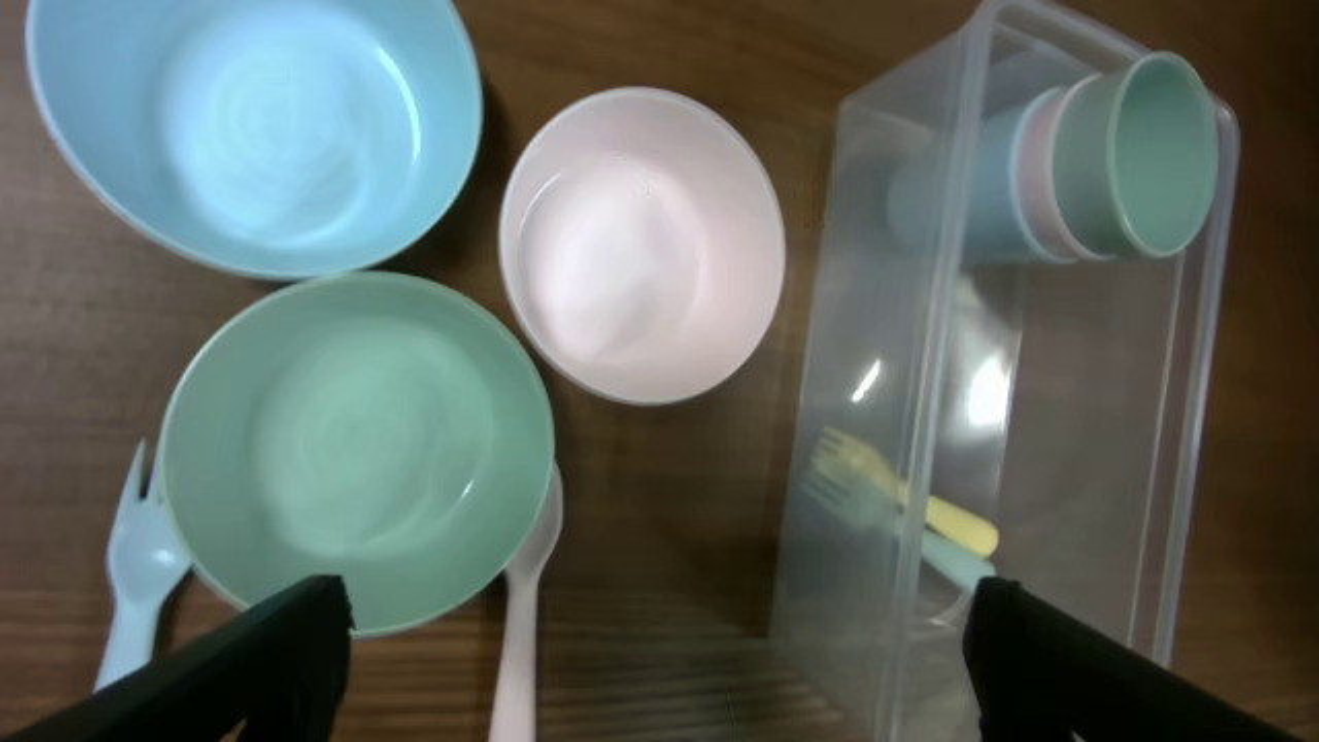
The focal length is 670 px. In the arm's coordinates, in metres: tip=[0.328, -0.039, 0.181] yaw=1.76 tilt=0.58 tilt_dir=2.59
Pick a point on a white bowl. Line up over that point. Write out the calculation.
White bowl: at (639, 219)
Where the gripper would land: (463, 437)
Gap right in the image ≈ 0.077 m
Gap up in the image ≈ 0.094 m
Image right, in the arm's axes = (cos(yaw), sin(yaw)) = (cos(1.76), sin(1.76)) = (-0.188, 0.982)
Image up, in the arm's axes = (-sin(yaw), cos(yaw)) = (-0.982, -0.188)
Move = gap right × image right + gap up × image up = 0.077 × (-0.188, 0.982) + 0.094 × (-0.982, -0.188) = (-0.107, 0.058) m
Goal = tip + move = (0.328, -0.039) + (-0.107, 0.058) = (0.221, 0.019) m
Distance to move = √((-0.107)² + 0.058²) = 0.122 m
Lined up before the move (within 0.02 m)? 0.122 ≥ 0.02, so no
